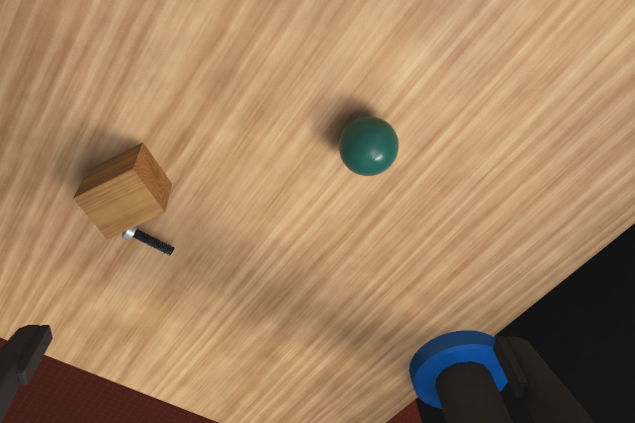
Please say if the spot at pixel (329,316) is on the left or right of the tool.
From the hand's current position, the spot at pixel (329,316) is to the right.
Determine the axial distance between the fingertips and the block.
The block lies ahead of the gripper tips, along the gripper axis, by 224 millimeters.
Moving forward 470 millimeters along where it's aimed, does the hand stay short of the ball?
No
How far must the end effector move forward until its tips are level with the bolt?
The approach-axis offset between the TCP and the bolt is 258 millimeters.
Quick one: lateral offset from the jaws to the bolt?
Measured left/right from the fingertips, the bolt sits 99 millimeters left.
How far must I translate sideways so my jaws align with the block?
The horizontal offset in the image from the tool tip to the block is 102 millimeters left.
